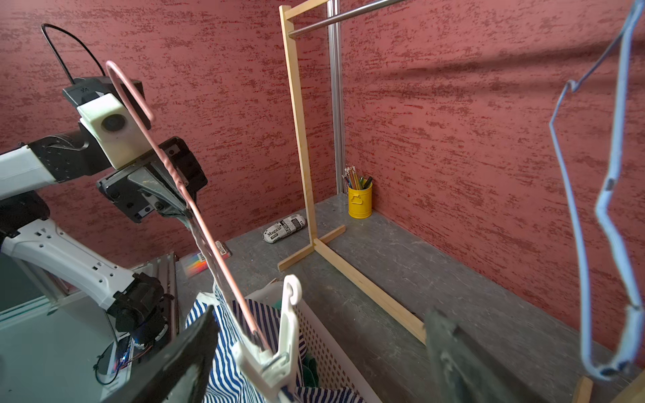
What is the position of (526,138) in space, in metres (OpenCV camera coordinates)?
(0.412, -0.108, 0.445)

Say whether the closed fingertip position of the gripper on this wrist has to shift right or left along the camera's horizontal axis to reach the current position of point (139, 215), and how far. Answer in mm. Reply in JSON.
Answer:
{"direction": "left", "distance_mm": 229}

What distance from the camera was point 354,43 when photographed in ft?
2.499

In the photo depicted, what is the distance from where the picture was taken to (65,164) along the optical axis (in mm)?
312

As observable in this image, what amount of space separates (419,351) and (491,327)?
17.2 cm

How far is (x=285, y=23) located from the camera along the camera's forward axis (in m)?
0.466

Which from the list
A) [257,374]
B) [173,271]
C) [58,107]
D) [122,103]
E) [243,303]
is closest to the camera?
[257,374]

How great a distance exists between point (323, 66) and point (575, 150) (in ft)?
2.419

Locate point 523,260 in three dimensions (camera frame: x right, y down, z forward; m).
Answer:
(0.471, 0.134, 0.517)

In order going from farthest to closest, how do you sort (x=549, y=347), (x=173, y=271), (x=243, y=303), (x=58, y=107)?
1. (x=173, y=271)
2. (x=58, y=107)
3. (x=549, y=347)
4. (x=243, y=303)

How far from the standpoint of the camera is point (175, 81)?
25.29 inches

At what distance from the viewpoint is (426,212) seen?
2.342 ft

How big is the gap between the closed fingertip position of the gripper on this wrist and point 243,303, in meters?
0.072

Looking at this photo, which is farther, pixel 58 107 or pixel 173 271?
pixel 173 271

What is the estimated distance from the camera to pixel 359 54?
760 millimetres

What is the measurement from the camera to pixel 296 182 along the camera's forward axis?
3.161 ft

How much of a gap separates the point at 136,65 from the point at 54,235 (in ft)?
1.392

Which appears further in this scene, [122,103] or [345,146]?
[345,146]

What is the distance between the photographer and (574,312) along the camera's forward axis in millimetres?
466

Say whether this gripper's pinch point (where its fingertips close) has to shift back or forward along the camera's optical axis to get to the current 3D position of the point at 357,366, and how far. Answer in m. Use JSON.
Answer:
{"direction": "forward", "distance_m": 0.351}

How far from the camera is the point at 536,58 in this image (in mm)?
400

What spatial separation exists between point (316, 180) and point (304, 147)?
43.3 cm

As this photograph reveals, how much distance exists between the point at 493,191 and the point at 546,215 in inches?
3.97

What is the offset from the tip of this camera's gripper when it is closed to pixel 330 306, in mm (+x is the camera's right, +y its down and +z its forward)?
(30, 203, 467)

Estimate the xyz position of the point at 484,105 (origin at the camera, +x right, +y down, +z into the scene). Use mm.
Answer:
(361, -186, 491)

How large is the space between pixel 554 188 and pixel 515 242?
0.470ft

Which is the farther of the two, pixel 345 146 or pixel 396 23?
pixel 345 146
